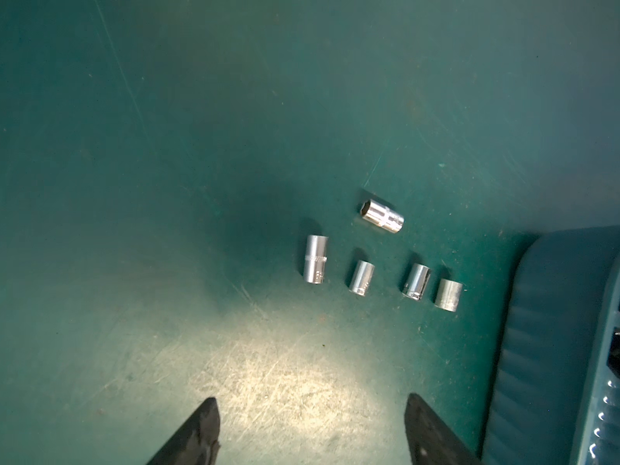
depth to the point at 606,33:
20.4 cm
depth to the point at 245,254:
14.4 cm
depth to the point at 242,410:
14.9 cm
depth to the point at 533,42:
18.6 cm
depth to the point at 183,411:
14.1 cm
depth to the point at 326,414:
16.3 cm
point-to-point distance the point at 245,254–the point at 606,33:
31.5 cm
